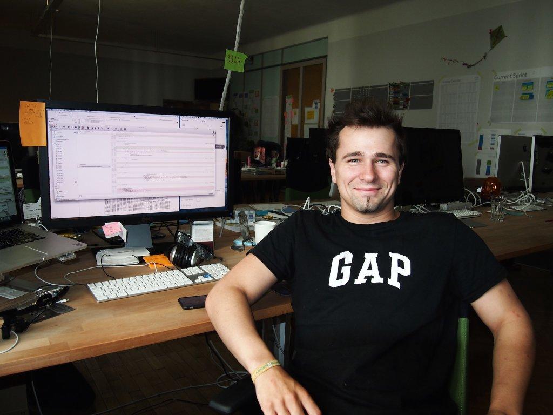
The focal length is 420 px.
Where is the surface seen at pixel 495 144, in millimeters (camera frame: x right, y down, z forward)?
(2315, -665, 4426)

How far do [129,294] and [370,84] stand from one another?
17.4ft

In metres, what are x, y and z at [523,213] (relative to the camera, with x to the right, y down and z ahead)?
(1.59, 0.04, 2.71)

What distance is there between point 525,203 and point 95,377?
9.63 feet

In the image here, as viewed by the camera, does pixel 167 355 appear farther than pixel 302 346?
Yes

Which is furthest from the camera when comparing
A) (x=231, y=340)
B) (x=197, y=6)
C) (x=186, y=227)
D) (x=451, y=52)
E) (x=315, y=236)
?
(x=197, y=6)

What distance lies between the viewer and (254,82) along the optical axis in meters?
8.23

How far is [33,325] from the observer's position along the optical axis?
95cm

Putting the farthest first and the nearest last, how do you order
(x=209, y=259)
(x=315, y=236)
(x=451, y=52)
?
(x=451, y=52), (x=209, y=259), (x=315, y=236)

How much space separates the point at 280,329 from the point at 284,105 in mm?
6514

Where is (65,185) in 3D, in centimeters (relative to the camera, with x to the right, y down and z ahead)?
(-66, -7, 131)

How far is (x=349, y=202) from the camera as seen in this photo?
1173mm

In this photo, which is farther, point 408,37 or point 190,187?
point 408,37

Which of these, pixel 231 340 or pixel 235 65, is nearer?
pixel 231 340

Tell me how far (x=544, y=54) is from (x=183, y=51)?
23.2 ft

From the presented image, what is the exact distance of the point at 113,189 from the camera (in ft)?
4.52

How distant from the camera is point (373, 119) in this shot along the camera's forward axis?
3.87ft

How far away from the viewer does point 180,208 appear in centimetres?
152

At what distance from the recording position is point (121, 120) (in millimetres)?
1350

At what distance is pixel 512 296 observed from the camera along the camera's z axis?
102cm

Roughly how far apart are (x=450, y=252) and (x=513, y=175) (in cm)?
258

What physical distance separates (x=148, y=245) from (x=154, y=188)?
0.22m

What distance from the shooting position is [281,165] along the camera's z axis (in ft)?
19.6
